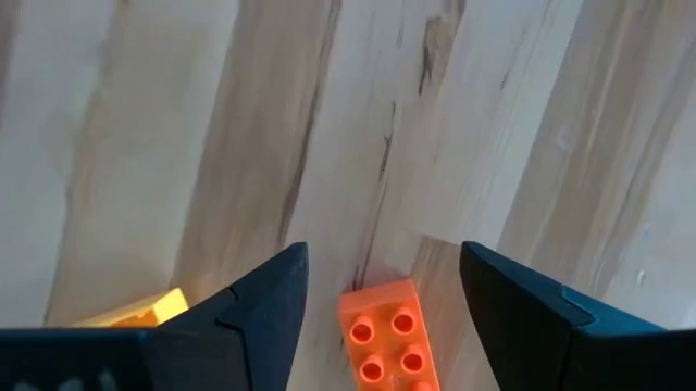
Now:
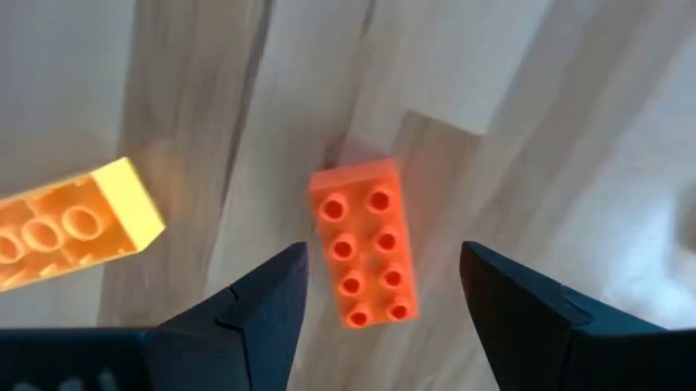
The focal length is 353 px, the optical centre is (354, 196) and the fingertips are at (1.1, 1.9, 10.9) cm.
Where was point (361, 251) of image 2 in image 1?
[390, 373]
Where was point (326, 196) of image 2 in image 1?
[355, 318]
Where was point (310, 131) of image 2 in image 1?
[339, 257]
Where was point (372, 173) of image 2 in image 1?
[395, 294]
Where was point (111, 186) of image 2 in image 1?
[164, 313]
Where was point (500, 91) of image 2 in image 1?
[502, 215]
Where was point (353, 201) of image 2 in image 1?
[380, 324]
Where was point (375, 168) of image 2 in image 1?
[398, 289]
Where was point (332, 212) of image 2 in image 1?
[361, 335]
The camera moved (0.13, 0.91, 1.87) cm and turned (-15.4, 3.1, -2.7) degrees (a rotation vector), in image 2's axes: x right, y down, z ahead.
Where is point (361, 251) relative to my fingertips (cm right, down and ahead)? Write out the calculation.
Same point in image 1: (390, 373)
Lens distortion: small
With the camera's turn undone = (390, 373) rotated by (15.4, -3.1, 2.7) degrees = (363, 267)
Shift in y = 267 - 251 = 16 px
Pixels from centre = 267 - 196 = 71 px
Depth = (focal length · move down - pixels from centre · move ahead) / shift = (353 · 0.91 - 71 · 1.87) / 16 = (321.23 - 132.77) / 16 = 188.46 / 16 = 11.8 cm
Right of the camera = (x - centre x) · depth / focal length = (361 - 354) · 11.8 / 353 = 0.2 cm
Down from the camera = (y - centre y) · depth / focal length = (251 - 196) · 11.8 / 353 = 1.8 cm
Offset = (right, down, depth) - fingertips = (0.2, 1.8, 11.8) - (1.1, 1.9, 10.9) = (-0.9, -0.1, 0.9) cm
Is that point where the fingertips would close? maybe
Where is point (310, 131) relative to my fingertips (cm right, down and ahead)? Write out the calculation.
Same point in image 1: (339, 257)
Lens distortion: small
With the camera's turn undone = (339, 257) rotated by (15.4, -3.1, 2.7) degrees = (319, 160)
Shift in y = 160 - 131 = 29 px
Pixels from centre = 160 - 196 = -36 px
Depth = (focal length · move down - pixels from centre · move ahead) / shift = (353 · 0.91 - (-36) · 1.87) / 29 = (321.23 - (-67.32)) / 29 = 388.55 / 29 = 13.4 cm
Right of the camera = (x - centre x) · depth / focal length = (310 - 354) · 13.4 / 353 = -1.7 cm
Down from the camera = (y - centre y) · depth / focal length = (131 - 196) · 13.4 / 353 = -2.5 cm
Offset = (right, down, depth) - fingertips = (-1.7, -2.5, 13.4) - (1.1, 1.9, 10.9) = (-2.8, -4.4, 2.5) cm
Is that point where the fingertips would close? no
